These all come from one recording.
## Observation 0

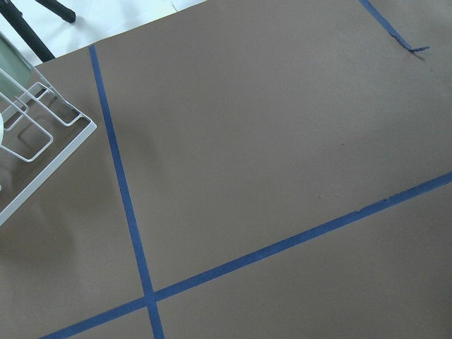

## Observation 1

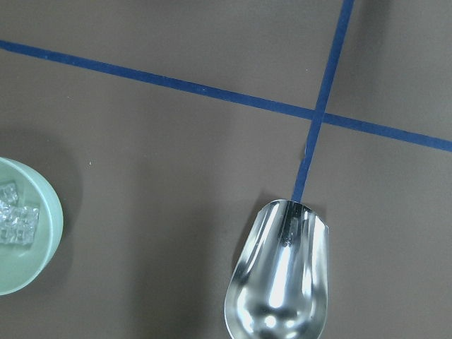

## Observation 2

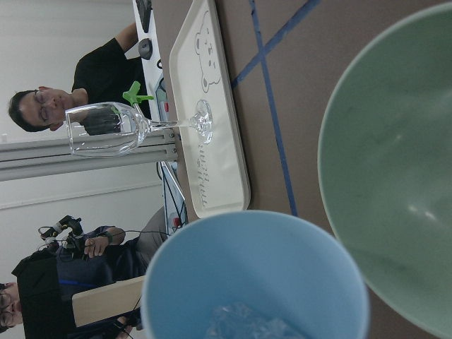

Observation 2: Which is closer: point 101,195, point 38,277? point 38,277
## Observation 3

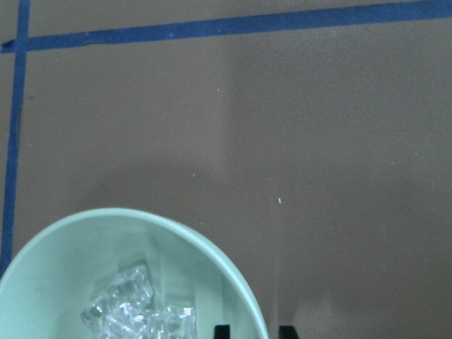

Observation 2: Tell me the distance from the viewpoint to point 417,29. 142 mm
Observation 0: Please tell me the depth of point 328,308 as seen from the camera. 312 mm
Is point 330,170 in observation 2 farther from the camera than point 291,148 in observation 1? nope
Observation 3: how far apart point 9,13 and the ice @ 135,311 224 mm
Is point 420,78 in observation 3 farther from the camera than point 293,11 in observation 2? nope
